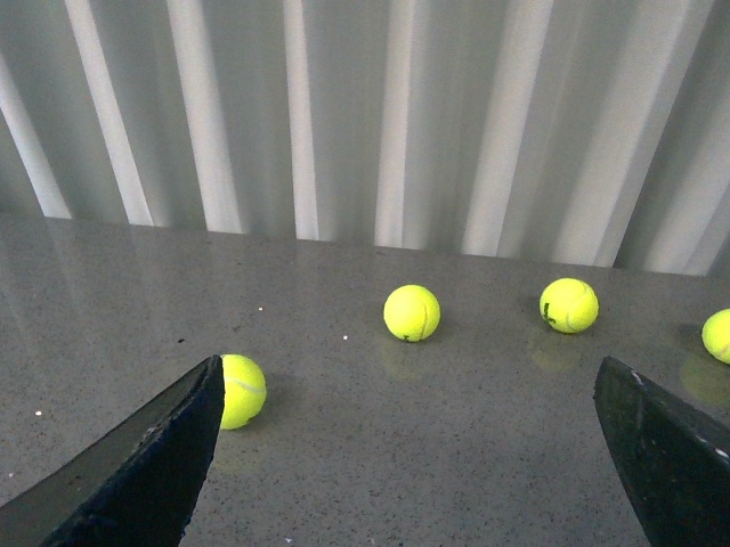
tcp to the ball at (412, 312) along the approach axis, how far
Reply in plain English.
Only counting the approach direction, the ball at (412, 312) is forward of the fingertip plane by 35.9 cm.
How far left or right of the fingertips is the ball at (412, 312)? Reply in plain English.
Measured left/right from the fingertips, the ball at (412, 312) sits 4.7 cm right.
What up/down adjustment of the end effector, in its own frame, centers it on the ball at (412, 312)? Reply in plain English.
For the arm to point straight at the ball at (412, 312), its up/down shift in gripper coordinates is 22.6 cm down.
